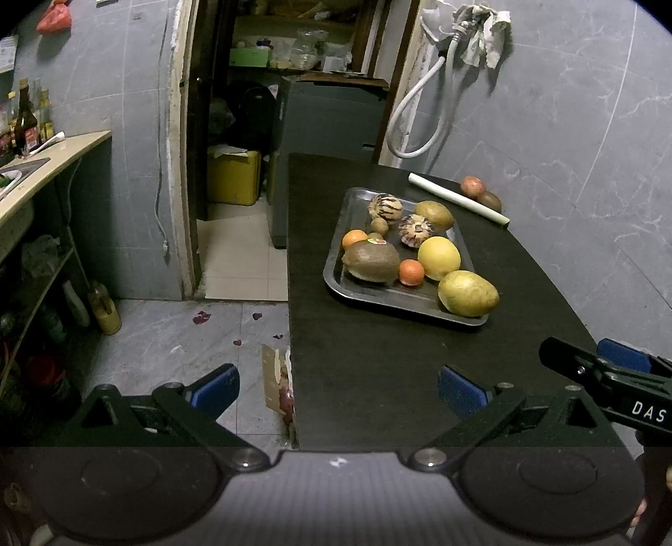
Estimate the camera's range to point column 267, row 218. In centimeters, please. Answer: 177.3 centimeters.
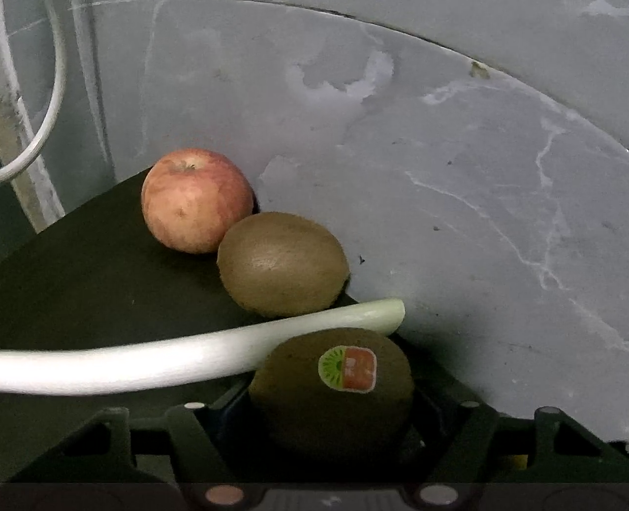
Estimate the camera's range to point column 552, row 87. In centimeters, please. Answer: 8.3 centimeters.
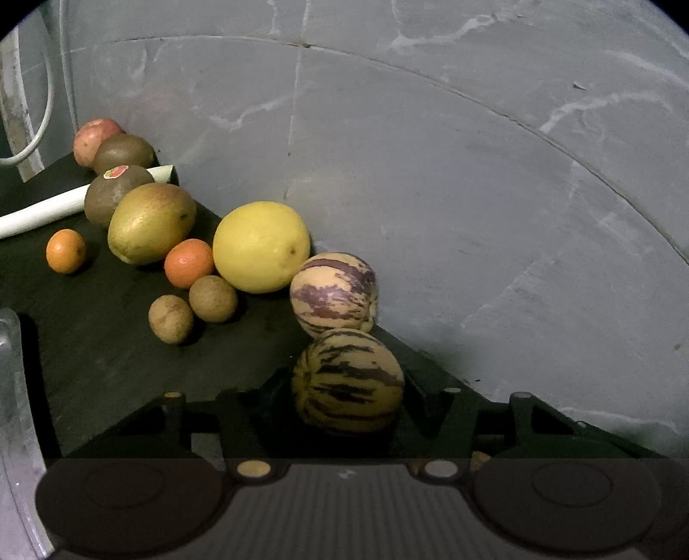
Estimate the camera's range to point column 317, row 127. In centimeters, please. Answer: 14.0 centimeters.
